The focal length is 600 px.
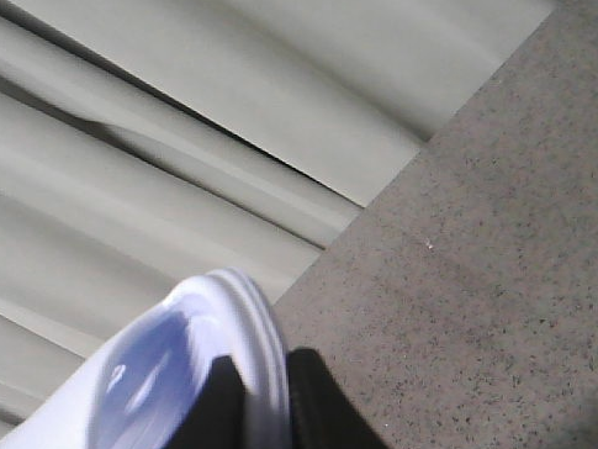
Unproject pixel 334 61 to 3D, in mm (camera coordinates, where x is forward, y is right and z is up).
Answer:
(593, 34, 159)

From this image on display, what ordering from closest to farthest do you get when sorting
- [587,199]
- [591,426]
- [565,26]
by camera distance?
[591,426] → [587,199] → [565,26]

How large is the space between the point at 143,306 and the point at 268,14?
1.316 ft

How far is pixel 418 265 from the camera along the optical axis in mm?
504

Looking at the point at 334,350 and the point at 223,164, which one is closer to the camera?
the point at 334,350

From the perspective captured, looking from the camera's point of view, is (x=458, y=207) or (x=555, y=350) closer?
(x=555, y=350)

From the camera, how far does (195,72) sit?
57.1 centimetres

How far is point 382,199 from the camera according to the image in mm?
632

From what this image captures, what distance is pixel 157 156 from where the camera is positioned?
65.3 cm

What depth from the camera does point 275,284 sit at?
0.740 metres

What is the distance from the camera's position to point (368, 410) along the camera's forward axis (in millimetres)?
463

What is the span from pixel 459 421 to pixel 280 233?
0.365 meters

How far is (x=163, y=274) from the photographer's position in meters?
0.780

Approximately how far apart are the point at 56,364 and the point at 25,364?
41mm

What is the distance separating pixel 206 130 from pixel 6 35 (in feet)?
0.679

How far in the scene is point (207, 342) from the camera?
153 mm

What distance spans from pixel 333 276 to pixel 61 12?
36.6 cm

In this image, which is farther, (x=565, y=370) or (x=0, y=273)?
(x=0, y=273)

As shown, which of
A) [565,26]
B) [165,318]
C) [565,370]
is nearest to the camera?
[165,318]

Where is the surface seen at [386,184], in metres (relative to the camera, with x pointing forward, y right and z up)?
(0.639, 0.091, 0.042)

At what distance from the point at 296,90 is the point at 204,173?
0.144 meters

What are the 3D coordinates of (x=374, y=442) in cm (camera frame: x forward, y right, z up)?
(8.2, 1.0, -2.9)

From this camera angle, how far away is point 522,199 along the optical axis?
16.96 inches
